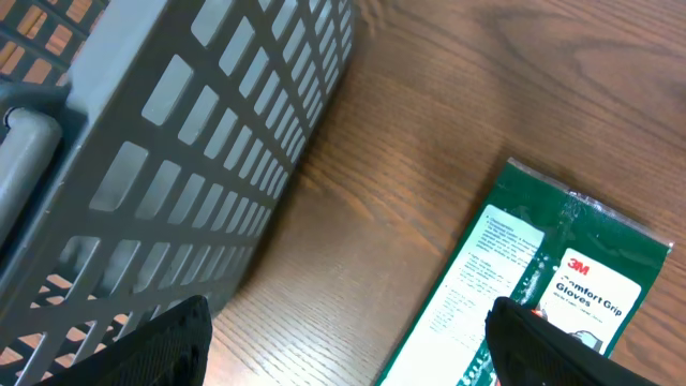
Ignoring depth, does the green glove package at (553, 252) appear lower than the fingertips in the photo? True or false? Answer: false
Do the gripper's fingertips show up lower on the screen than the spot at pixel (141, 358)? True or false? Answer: false
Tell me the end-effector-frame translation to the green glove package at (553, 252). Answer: 16.9 centimeters to the right, then 9.4 centimeters down, then 16.1 centimeters forward
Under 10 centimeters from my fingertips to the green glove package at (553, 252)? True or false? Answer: false
